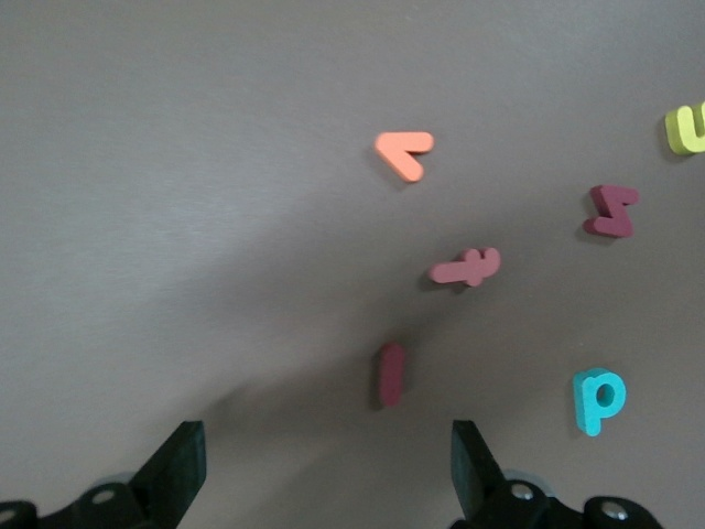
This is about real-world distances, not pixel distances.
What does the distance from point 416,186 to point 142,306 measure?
13.3cm

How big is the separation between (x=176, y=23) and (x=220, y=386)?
0.517 ft

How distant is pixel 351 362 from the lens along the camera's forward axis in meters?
0.199

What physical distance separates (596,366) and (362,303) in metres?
0.128

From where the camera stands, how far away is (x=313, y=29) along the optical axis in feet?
0.617

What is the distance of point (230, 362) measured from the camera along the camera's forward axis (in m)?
0.190

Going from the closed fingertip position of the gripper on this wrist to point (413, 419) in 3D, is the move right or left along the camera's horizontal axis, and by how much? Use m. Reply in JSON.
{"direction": "right", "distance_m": 0.038}

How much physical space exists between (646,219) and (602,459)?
127 millimetres

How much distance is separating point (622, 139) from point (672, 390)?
13.6 cm

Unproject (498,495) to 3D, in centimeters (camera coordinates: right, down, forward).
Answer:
(3.5, 5.5, 10.4)

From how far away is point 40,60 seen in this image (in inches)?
6.78

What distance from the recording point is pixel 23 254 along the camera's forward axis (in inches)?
6.89

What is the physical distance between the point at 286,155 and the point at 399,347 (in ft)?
0.328

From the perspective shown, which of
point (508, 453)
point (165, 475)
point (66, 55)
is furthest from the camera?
point (508, 453)

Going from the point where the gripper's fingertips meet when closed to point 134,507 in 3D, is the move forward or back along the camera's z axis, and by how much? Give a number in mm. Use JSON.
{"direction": "back", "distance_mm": 64}

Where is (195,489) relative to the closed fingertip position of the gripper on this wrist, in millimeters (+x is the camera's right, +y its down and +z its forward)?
(-43, 12, -23)

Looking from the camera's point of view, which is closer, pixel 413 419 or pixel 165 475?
pixel 165 475

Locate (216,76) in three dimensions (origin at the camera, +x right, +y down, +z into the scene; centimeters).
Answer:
(-6.0, -8.3, 18.3)

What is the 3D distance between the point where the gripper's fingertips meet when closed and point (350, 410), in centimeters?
3.7

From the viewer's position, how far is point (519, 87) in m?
0.204

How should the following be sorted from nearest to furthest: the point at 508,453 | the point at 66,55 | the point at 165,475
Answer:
the point at 165,475, the point at 66,55, the point at 508,453

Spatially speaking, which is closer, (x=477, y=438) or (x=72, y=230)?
(x=477, y=438)

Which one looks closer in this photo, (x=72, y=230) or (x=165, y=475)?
(x=165, y=475)

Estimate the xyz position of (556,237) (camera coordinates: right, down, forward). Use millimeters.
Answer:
(100, -16, 212)

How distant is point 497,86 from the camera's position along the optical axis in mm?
202

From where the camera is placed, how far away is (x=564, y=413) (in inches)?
8.58

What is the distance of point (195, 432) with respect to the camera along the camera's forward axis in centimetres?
14.1
